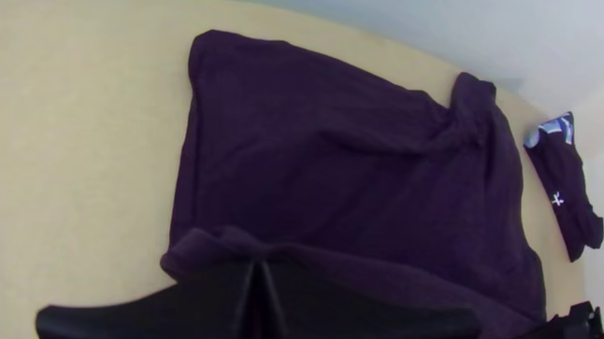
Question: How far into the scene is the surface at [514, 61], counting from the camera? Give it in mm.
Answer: 592

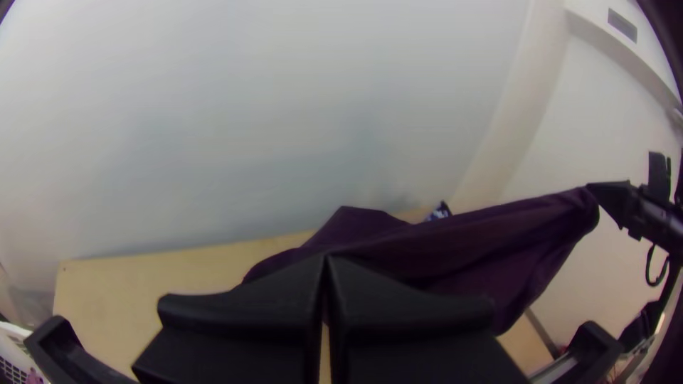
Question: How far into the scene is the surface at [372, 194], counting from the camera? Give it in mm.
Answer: 680

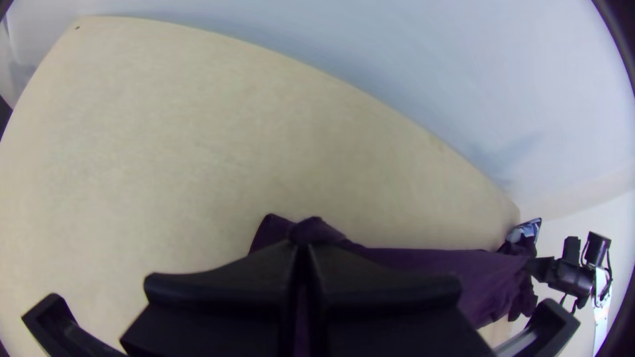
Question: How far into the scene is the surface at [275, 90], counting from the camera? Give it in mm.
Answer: 223

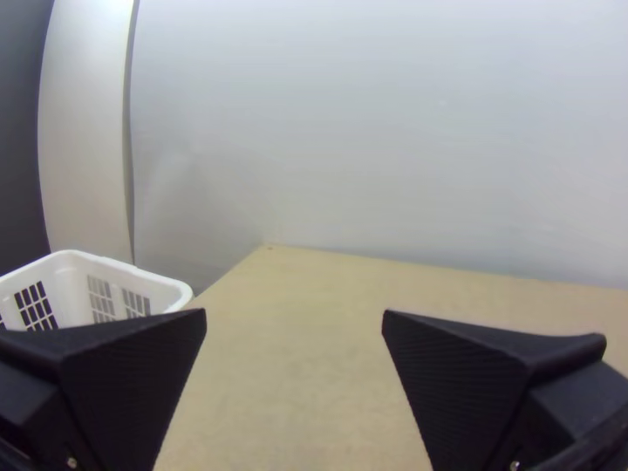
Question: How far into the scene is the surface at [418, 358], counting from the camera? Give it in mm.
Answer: 83

